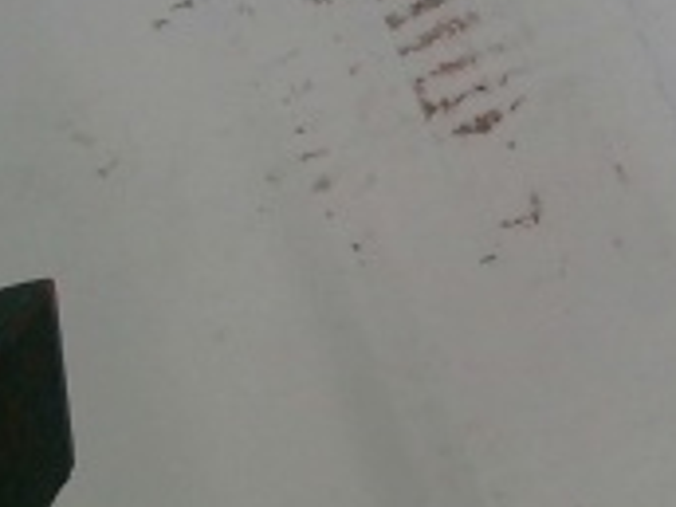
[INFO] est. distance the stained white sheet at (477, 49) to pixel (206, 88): 9 centimeters
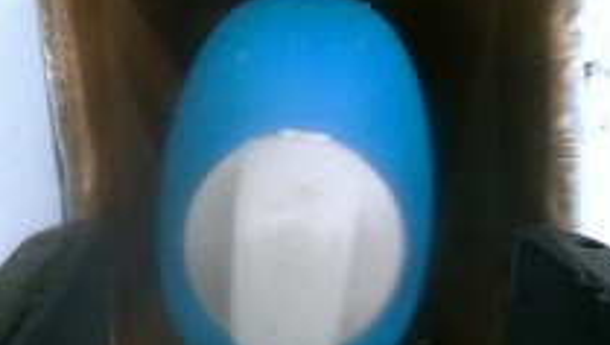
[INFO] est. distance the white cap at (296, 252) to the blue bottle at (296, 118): 3 centimeters
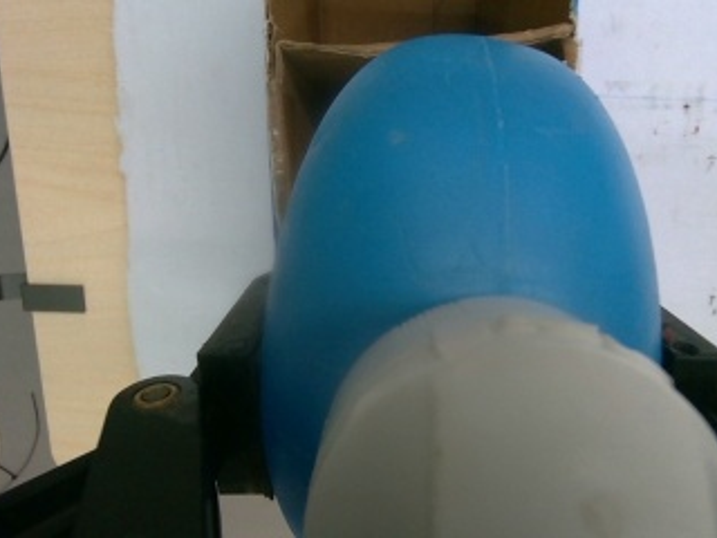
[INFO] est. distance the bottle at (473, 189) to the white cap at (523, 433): 4 centimeters
